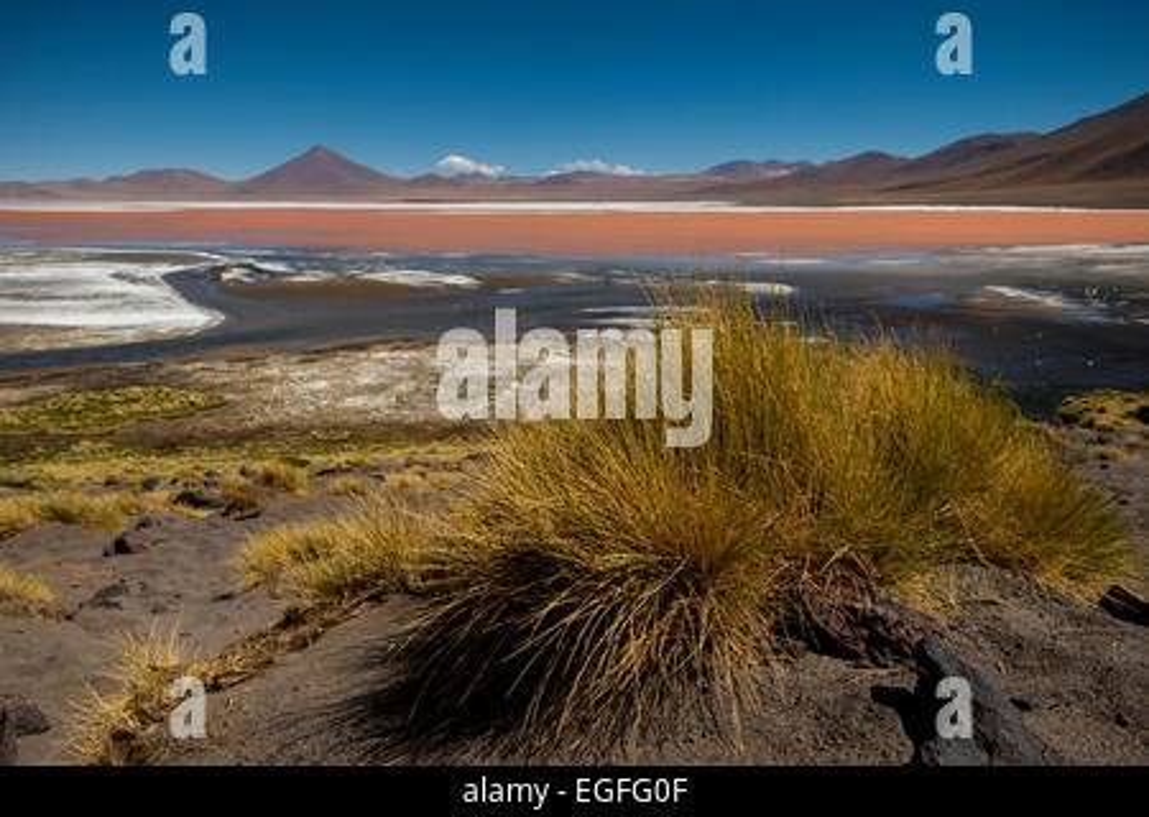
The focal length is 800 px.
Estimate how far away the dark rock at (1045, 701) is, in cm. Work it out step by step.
Edge pixels: (1010, 701), (1081, 694)
Actual span ~ 23.7 cm
Apparent span = sqrt((1081 - 1010)**2 + (701 - 694)**2) = 71 px
Depth = focal length * actual span / apparent span = 800 * 23.7 / 71 = 267.0 cm
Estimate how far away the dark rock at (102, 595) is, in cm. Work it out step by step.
Edge pixels: (82, 607), (128, 585)
Actual span ~ 36.3 cm
Apparent span = sqrt((128 - 82)**2 + (607 - 585)**2) = 51 px
Depth = focal length * actual span / apparent span = 800 * 36.3 / 51 = 569.4 cm
